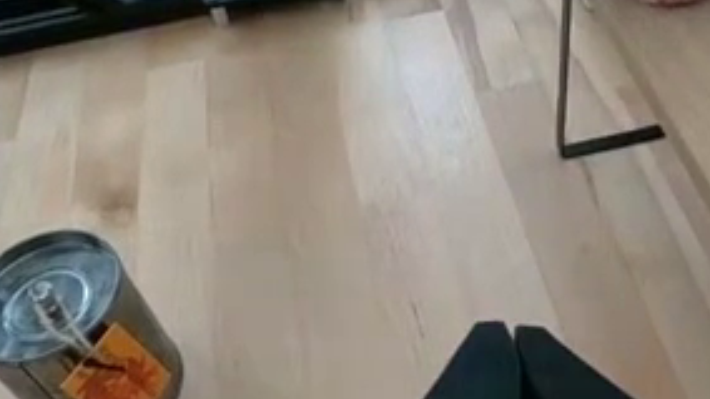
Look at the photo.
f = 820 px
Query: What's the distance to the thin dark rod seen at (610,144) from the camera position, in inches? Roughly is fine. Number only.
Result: 20
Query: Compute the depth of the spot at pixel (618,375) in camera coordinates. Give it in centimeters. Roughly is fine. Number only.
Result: 40
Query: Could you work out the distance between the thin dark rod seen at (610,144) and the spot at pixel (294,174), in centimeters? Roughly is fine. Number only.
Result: 21
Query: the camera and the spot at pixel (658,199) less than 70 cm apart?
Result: Yes.
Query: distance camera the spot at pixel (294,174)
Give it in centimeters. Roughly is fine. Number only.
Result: 54
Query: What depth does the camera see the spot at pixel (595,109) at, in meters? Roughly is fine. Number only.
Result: 0.54
